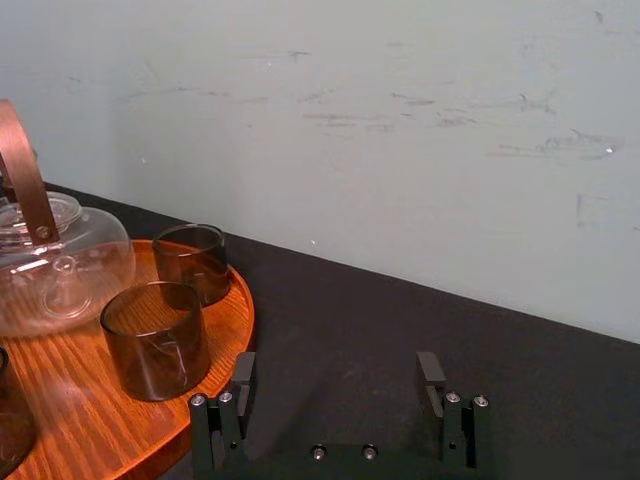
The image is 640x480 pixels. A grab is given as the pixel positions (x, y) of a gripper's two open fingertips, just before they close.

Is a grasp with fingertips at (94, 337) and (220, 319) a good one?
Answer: Yes

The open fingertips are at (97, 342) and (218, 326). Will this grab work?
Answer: Yes

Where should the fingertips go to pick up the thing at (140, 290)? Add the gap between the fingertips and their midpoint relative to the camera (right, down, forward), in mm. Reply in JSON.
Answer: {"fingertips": [[91, 356], [217, 322]], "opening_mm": 87, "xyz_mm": [-120, 67, 285]}

